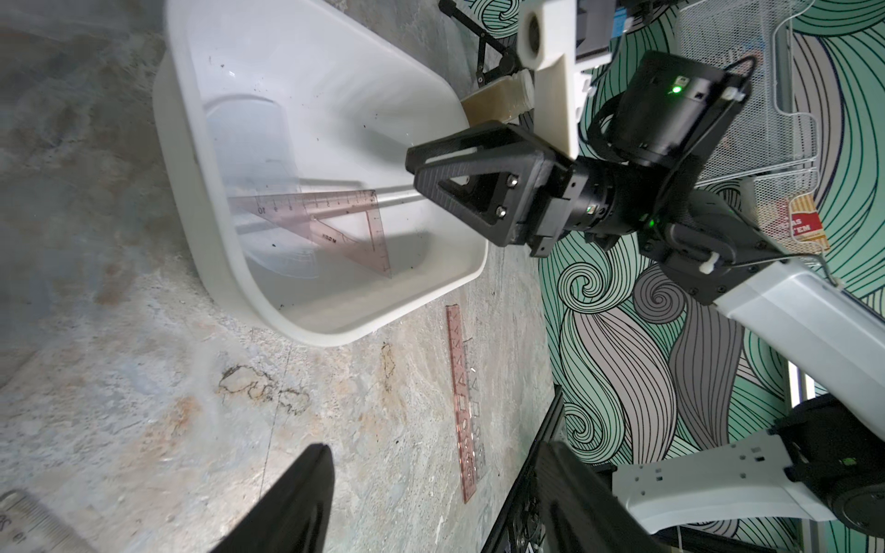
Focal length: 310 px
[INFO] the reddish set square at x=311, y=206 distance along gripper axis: 15.3cm.
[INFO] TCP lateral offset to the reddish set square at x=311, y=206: 8.7cm to the left.
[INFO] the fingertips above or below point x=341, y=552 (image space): Above.
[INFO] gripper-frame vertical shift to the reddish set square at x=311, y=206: 3.4cm up.
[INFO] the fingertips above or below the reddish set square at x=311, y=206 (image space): Below.
